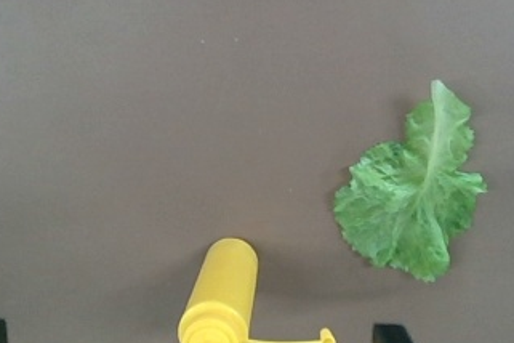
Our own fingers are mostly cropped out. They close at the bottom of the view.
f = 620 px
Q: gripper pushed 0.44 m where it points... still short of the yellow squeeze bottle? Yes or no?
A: No.
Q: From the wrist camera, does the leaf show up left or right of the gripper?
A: Right.
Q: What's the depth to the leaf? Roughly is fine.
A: 0.52 m.
